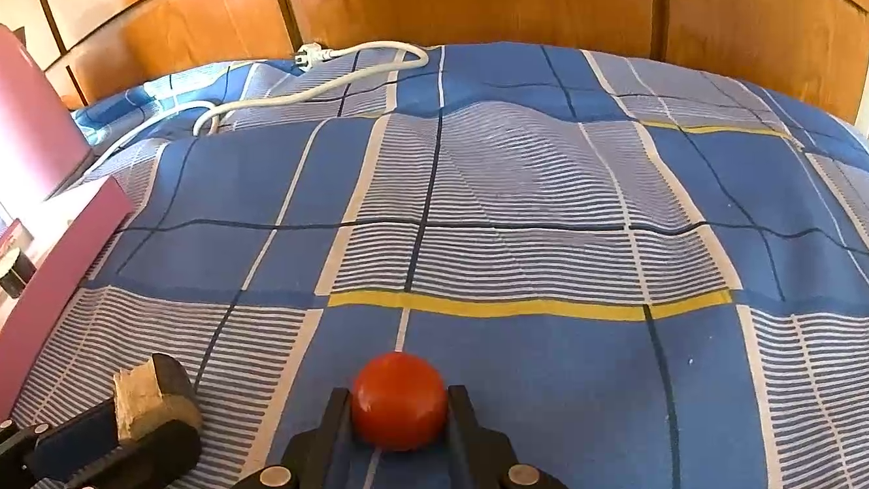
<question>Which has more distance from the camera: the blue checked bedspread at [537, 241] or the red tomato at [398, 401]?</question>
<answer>The blue checked bedspread.</answer>
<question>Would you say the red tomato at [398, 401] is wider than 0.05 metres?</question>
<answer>No</answer>
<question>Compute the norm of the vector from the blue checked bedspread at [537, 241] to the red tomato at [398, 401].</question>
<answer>About 9.5 centimetres, straight-line.</answer>
